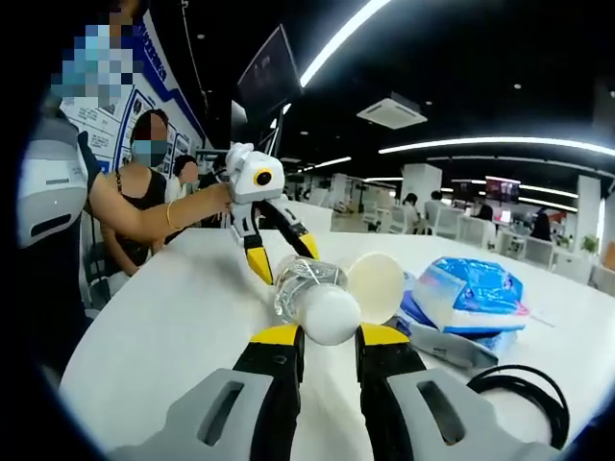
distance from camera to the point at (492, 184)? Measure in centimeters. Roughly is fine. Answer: ~241 cm
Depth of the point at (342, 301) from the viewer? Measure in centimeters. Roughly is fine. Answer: ~10 cm
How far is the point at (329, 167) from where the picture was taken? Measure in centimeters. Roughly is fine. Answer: ~524 cm
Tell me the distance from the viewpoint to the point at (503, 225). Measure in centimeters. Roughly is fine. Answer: ~232 cm
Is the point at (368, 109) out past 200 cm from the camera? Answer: Yes
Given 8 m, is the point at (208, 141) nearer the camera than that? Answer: Yes
